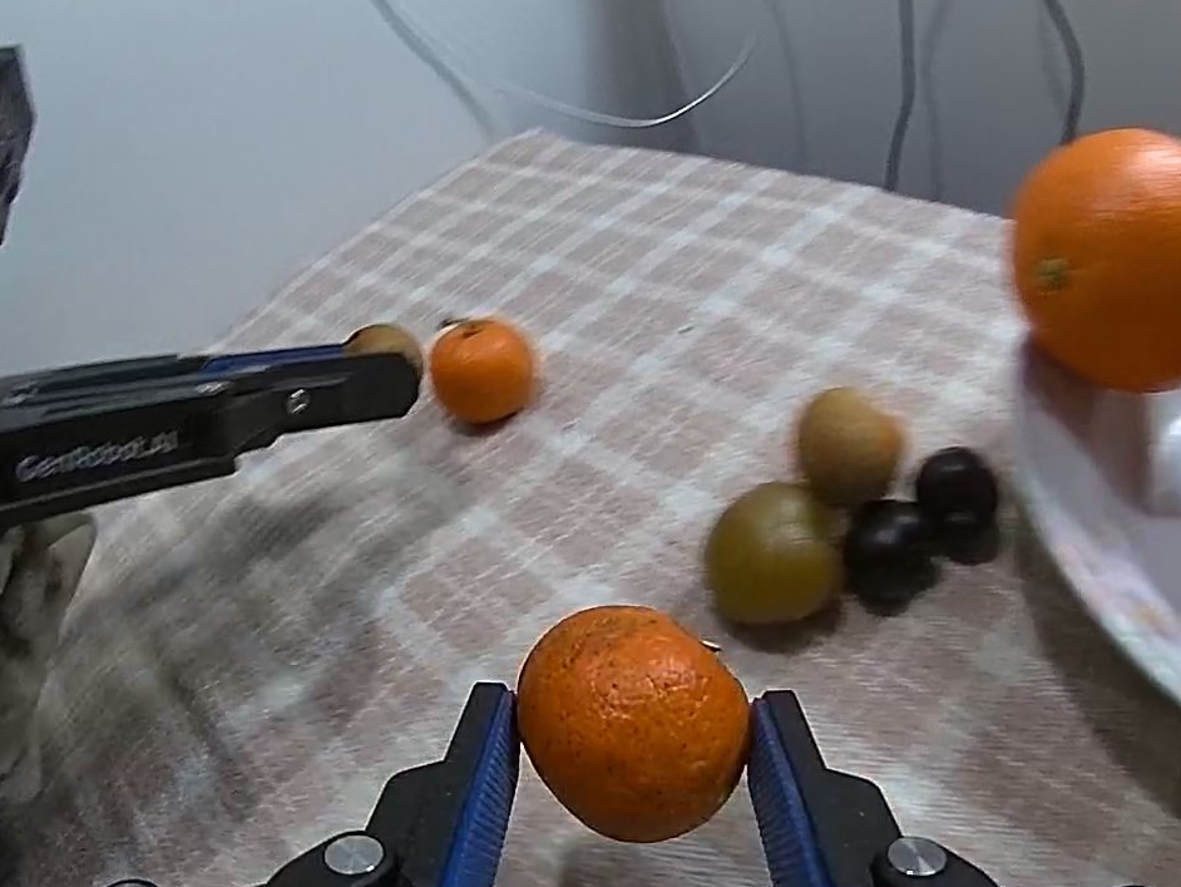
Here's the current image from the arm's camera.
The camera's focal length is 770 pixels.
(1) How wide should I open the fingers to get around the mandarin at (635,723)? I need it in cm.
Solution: 3.2
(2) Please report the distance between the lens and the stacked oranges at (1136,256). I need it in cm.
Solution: 13.0
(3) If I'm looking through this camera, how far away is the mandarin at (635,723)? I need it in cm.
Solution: 10.5
